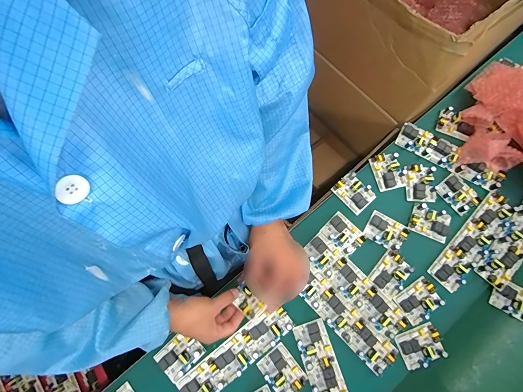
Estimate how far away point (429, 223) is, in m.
0.639
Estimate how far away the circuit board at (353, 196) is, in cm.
66.7
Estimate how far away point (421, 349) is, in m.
0.571
